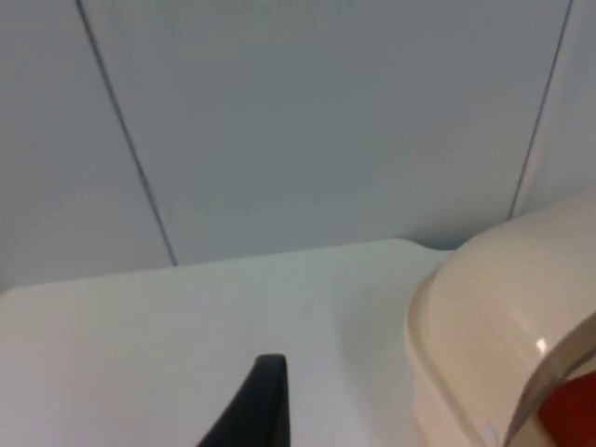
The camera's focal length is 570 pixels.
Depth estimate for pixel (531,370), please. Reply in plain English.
Approximately 12.9 inches.

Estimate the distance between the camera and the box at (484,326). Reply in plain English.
About 14.7 inches from the camera.

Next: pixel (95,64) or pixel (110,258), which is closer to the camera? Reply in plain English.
Pixel (95,64) is closest.

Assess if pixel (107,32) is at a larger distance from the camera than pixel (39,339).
No.

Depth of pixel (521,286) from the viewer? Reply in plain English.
Around 13.9 inches.

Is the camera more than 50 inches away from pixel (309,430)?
No.

